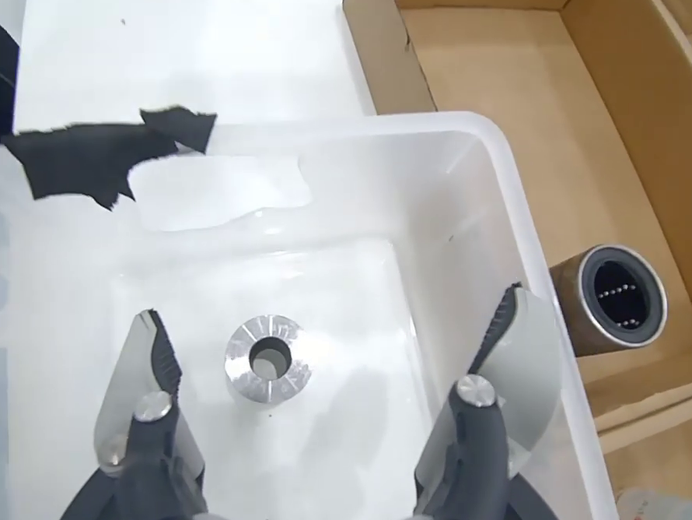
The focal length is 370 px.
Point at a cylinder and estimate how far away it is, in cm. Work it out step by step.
Location: (613, 301)
Endpoints: (596, 246), (627, 348)
Span in the image = sqrt((627 - 596)^2 + (348 - 246)^2) = 107 px
Real span ≈ 5.0 cm
Depth = focal length * real span / span in the image = 370 * 5.0 / 107 = 17.3 cm
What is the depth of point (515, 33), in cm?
29.6
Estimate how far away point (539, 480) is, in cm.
13.7
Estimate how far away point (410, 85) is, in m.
0.20
